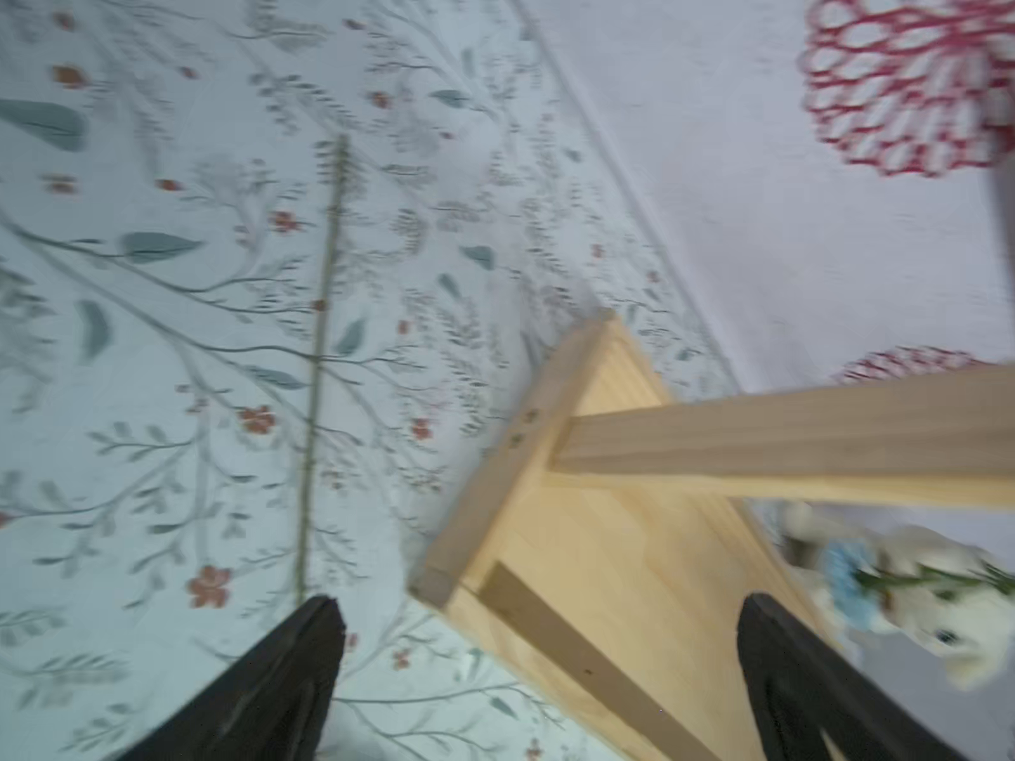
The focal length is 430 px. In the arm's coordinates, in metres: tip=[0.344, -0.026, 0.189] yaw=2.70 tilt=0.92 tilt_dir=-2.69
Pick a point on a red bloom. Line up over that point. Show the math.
Red bloom: pixel (206, 588)
Going straight down, the gripper lands at: (334, 530)
Gap right in the image ≈ -0.053 m
Gap up in the image ≈ -0.021 m
Image right, in the arm's axes = (cos(yaw), sin(yaw)) = (cos(2.70), sin(2.70)) = (-0.904, 0.427)
Image up, in the arm's axes = (-sin(yaw), cos(yaw)) = (-0.427, -0.904)
Move = gap right * image right + gap up * image up = -0.053 * (-0.904, 0.427) + (-0.021) * (-0.427, -0.904) = (0.057, -0.004) m
Target = tip + move = (0.344, -0.026) + (0.057, -0.004) = (0.401, -0.030) m
Length of the move = sqrt(0.057^2 + (-0.004)^2) = 0.057 m
Lined up before moving (within 0.02 m)? 0.057 >= 0.02, so no
